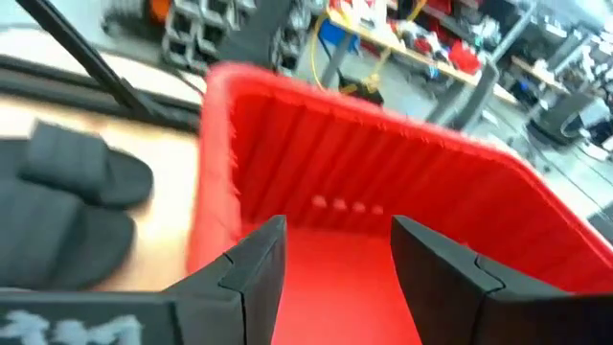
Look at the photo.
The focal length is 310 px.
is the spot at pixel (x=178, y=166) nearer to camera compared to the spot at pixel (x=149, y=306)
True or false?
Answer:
False.
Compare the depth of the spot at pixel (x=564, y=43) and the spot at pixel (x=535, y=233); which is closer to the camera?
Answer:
The spot at pixel (x=535, y=233).
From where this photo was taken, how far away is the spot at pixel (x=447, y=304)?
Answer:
69 millimetres.
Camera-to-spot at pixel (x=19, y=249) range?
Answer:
242 millimetres.
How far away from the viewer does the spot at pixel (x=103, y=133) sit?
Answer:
417 millimetres.
